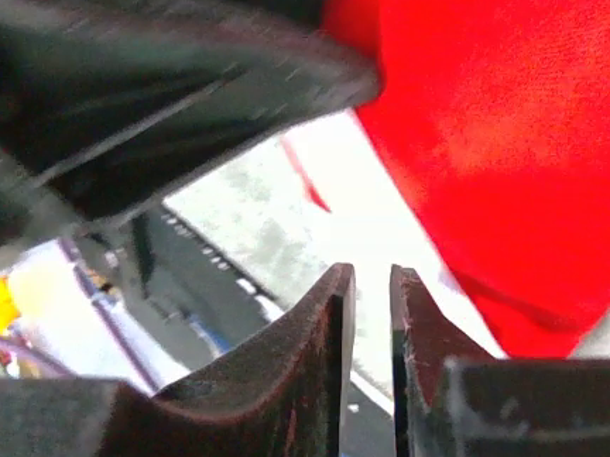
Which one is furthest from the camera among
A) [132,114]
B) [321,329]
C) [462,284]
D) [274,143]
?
[274,143]

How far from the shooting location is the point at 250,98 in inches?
5.49

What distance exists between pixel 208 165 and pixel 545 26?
3.35 inches

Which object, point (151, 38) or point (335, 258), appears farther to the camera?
point (335, 258)

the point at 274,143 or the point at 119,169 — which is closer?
the point at 119,169

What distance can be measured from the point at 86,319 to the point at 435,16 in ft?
1.674

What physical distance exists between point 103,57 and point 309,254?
13.3 centimetres

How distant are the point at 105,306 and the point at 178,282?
0.531 ft

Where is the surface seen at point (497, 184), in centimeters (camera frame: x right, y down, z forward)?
(4.3, -1.0, 13.1)

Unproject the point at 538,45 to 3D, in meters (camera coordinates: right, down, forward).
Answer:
(0.045, -0.035, 0.111)

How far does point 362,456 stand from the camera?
0.278 meters

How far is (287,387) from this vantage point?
0.254ft

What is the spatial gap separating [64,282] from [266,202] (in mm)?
387

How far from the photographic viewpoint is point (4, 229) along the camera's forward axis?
141 mm

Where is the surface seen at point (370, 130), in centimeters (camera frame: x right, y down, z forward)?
(1.7, -2.5, 15.5)

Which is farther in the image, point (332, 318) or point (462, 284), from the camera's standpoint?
point (462, 284)

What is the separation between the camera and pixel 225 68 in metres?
0.129

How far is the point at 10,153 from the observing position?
0.407ft

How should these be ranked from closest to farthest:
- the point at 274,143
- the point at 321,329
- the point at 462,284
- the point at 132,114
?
the point at 321,329 → the point at 132,114 → the point at 462,284 → the point at 274,143

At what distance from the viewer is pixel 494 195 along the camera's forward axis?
0.133 metres

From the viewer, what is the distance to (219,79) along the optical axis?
0.132 metres

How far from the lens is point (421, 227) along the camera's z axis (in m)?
0.156

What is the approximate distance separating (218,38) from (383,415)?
6.94 inches
